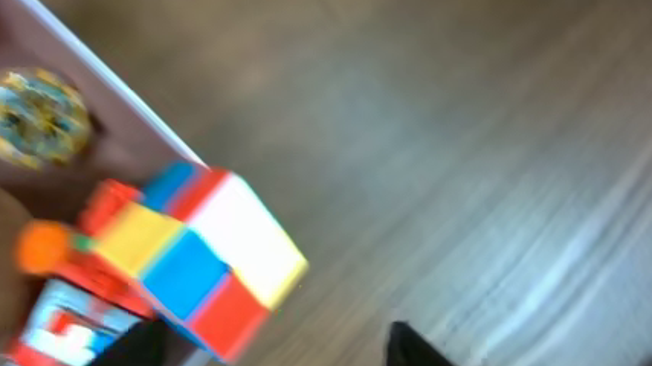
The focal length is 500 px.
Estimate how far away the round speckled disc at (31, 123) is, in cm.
25.3
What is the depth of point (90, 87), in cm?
24.1
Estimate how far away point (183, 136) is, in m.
0.304
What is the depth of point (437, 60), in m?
0.369
